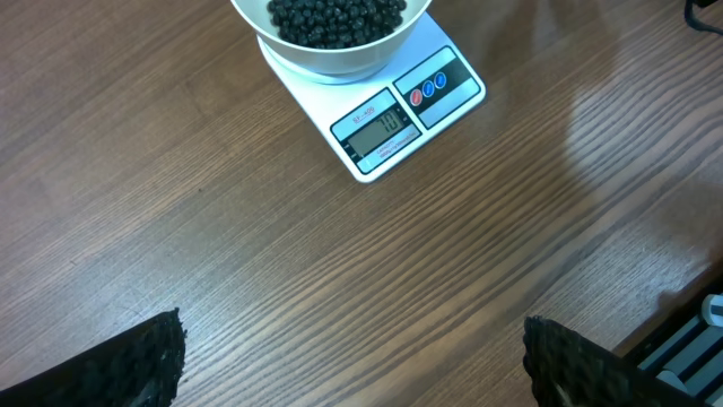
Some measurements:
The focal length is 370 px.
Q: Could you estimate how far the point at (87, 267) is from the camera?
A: 32.7 cm
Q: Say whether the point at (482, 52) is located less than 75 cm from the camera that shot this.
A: yes
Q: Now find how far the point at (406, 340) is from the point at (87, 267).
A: 29.3 cm
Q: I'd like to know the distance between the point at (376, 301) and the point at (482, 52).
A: 26.6 cm
